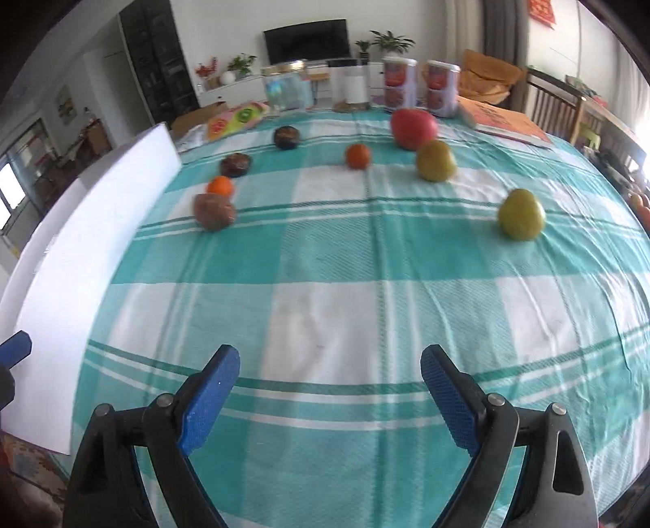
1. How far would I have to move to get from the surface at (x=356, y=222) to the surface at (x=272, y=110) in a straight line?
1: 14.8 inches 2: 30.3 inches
1
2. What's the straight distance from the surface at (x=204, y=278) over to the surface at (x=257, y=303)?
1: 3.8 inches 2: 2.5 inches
2
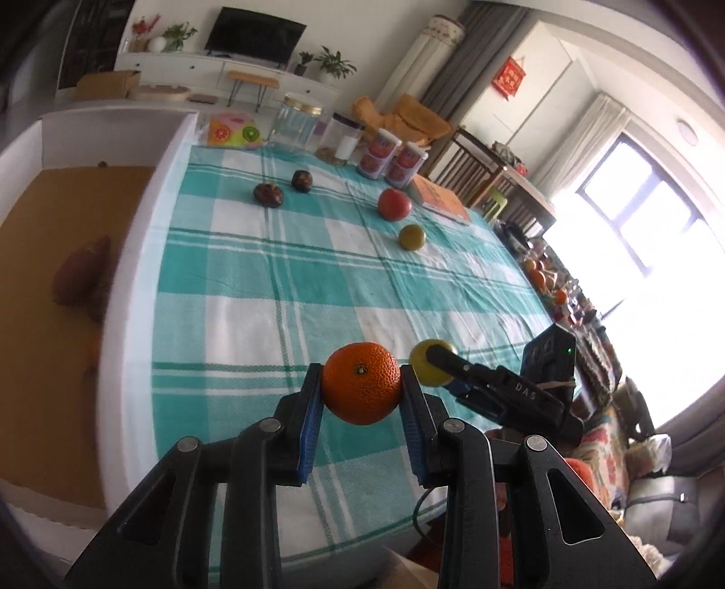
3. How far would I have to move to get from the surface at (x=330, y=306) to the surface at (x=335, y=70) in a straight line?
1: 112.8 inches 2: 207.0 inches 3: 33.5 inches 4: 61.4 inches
1
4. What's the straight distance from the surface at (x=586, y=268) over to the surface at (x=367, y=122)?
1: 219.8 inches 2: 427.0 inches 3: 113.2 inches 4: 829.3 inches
3
